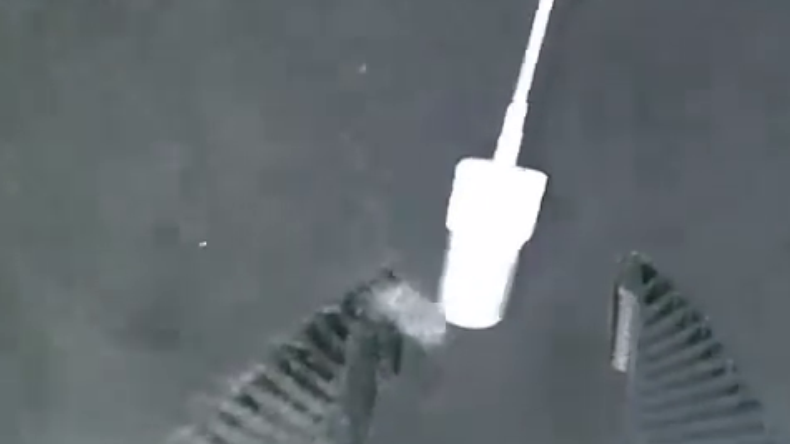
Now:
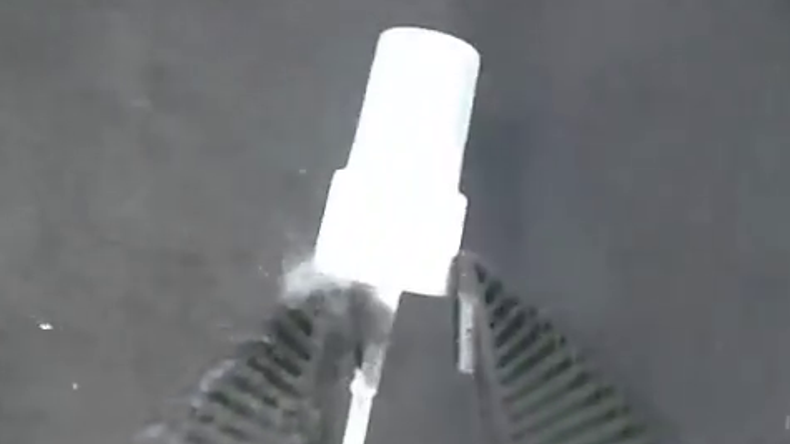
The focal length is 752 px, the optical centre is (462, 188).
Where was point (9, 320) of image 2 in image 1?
[162, 235]
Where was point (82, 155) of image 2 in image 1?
[188, 88]
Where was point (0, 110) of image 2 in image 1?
[120, 66]
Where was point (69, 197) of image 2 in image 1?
[185, 124]
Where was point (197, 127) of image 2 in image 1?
[267, 45]
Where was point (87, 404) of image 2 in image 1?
[237, 294]
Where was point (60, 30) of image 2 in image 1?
out of view
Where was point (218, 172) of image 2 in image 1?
[292, 78]
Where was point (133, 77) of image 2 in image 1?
[211, 17]
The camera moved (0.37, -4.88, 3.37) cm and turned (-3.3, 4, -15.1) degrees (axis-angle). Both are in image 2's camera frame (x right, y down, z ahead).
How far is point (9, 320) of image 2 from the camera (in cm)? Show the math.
Same point in image 1: (162, 235)
Lens distortion: small
With the camera's turn undone = (162, 235) rotated by (3.3, -4, 15.1) degrees = (103, 104)
Parallax in y = 104 - 320 = -216 px
Pixels from centre = 104 - 188 = -84 px
Depth = (focal length * move down - pixels from centre * move ahead) / parallax = (752 * (-4.88) - (-84) * 3.37) / (-216) = (-3669.76 - (-283.08)) / (-216) = -3386.68 / (-216) = 15.7 cm
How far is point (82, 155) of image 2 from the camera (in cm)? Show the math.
Same point in image 1: (188, 88)
Lens distortion: small
With the camera's turn undone = (188, 88) rotated by (3.3, -4, 15.1) degrees = (167, -37)
Parallax in y = -37 - 155 = -192 px
Pixels from centre = -37 - 188 = -225 px
Depth = (focal length * move down - pixels from centre * move ahead) / parallax = (752 * (-4.88) - (-225) * 3.37) / (-192) = (-3669.76 - (-758.25)) / (-192) = -2911.51 / (-192) = 15.2 cm
